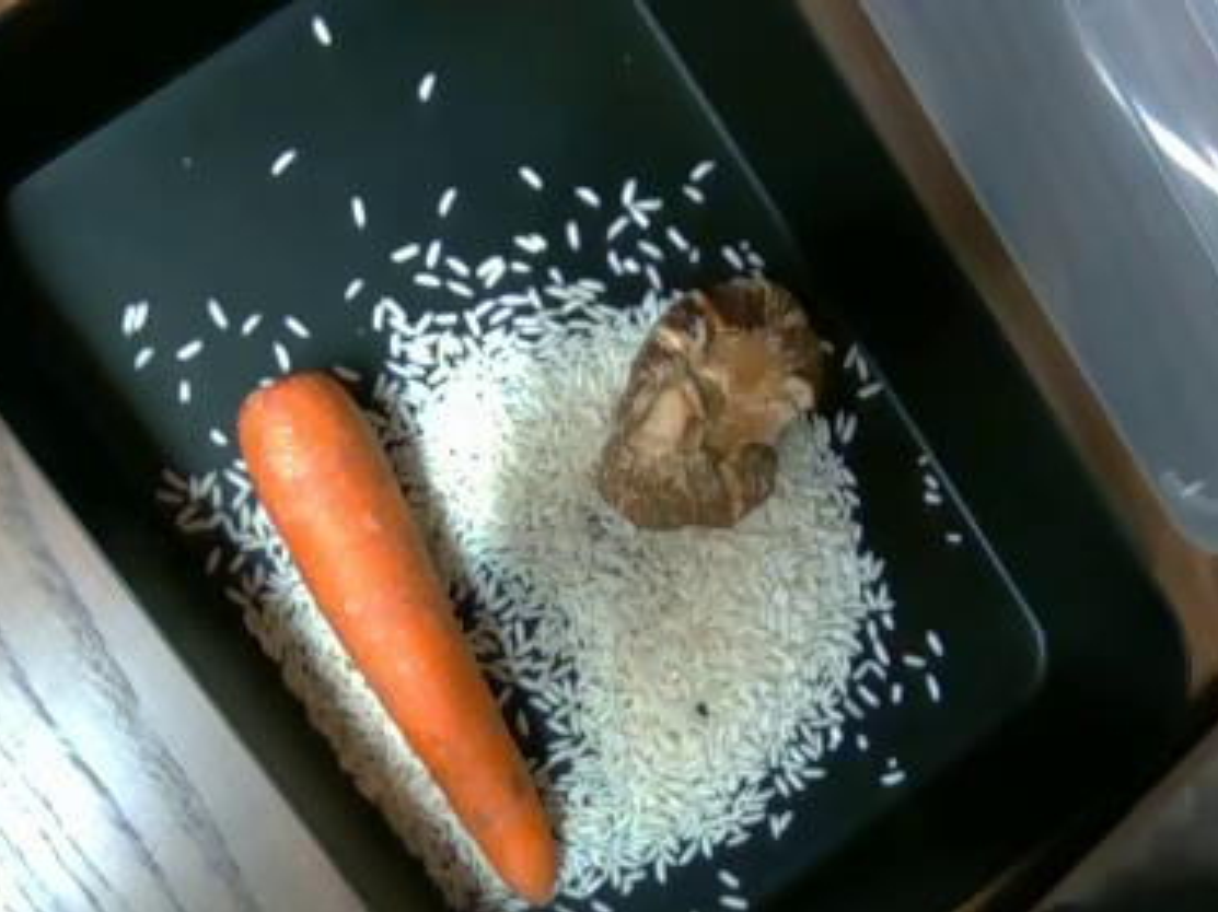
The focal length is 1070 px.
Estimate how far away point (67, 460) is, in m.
0.240
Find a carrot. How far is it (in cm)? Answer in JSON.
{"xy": [316, 457], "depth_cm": 22.5}
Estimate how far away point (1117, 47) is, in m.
0.201
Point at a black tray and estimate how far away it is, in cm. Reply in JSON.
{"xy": [67, 195], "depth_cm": 24.5}
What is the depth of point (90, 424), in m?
0.249
